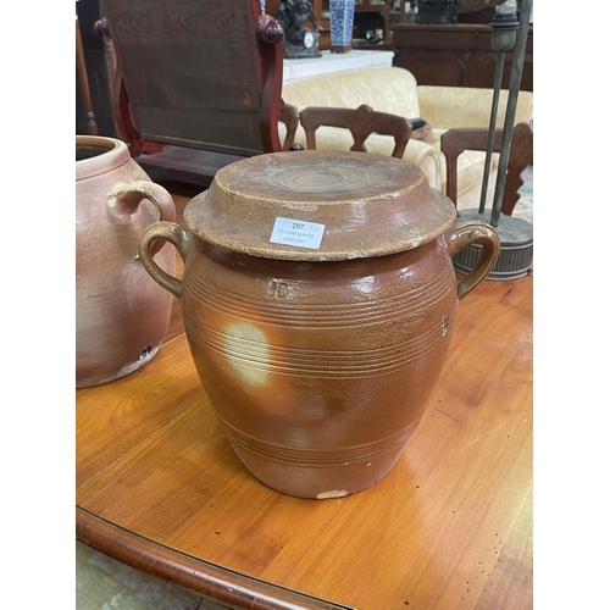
How far back from the lens is the pot lid at pixel (319, 206) (cm)? Tell me briefly.
Answer: 97.7 cm from the camera.
How far back from the lens is the brown glazed pot at pixel (320, 309) (cm)? Tell me briefly.
Answer: 98.0 cm from the camera.
How far back from the lens is the spot at (353, 482) (cm)? Tell me briefly.
Answer: 108.3 cm from the camera.
How far back from the lens is the spot at (195, 259) (cm)? Tell me briefly.
Answer: 103.2 cm from the camera.
